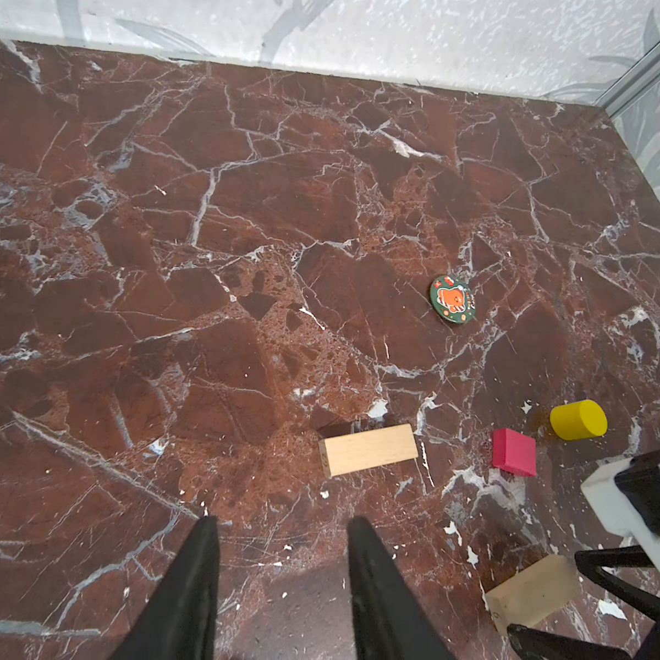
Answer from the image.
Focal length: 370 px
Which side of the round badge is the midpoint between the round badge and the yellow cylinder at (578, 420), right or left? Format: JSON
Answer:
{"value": "right"}
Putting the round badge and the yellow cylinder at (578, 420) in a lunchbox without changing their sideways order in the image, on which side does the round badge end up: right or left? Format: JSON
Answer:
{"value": "left"}
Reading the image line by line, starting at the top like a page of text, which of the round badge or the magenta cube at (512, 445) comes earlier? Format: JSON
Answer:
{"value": "the round badge"}
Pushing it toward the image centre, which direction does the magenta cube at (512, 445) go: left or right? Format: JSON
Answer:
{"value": "left"}
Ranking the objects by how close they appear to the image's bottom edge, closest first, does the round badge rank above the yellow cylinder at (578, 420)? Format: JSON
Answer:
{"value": "no"}
